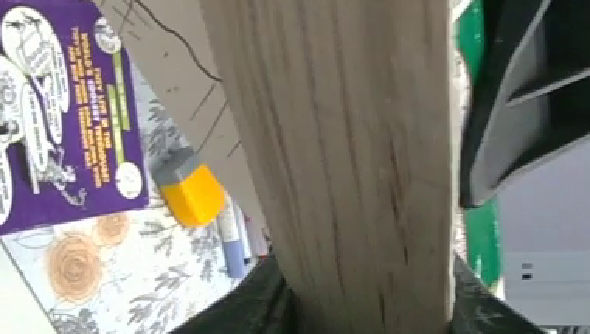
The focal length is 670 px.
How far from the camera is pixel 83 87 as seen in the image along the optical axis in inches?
16.14

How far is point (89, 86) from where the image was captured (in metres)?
0.41

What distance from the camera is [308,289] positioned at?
10.3cm

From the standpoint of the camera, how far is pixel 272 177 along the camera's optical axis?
97 mm

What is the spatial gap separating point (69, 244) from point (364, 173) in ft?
1.18

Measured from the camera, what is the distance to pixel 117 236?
1.482 feet

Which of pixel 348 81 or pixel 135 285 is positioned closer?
pixel 348 81

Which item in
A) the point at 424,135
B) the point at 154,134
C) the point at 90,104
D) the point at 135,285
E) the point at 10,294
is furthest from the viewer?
the point at 154,134

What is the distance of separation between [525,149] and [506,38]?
0.04 meters

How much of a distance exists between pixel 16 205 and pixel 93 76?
9.9 cm

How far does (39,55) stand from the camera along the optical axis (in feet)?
1.26

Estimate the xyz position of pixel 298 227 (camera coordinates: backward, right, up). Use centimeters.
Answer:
(-9.9, 0.1, -0.9)

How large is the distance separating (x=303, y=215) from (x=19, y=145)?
0.30m

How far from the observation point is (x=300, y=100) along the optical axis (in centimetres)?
8.9

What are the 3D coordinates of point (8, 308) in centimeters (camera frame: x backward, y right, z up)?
(-37.0, -14.9, -7.4)

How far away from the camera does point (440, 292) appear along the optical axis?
0.308 ft

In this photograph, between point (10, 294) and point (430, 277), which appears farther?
point (10, 294)

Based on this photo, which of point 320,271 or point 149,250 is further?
point 149,250

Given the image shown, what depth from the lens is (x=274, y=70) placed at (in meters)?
0.09

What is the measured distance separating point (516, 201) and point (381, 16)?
0.84 m

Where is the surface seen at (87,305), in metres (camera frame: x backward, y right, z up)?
(-0.422, -0.124, -0.084)

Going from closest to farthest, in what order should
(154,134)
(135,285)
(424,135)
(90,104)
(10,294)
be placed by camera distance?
(424,135)
(10,294)
(90,104)
(135,285)
(154,134)
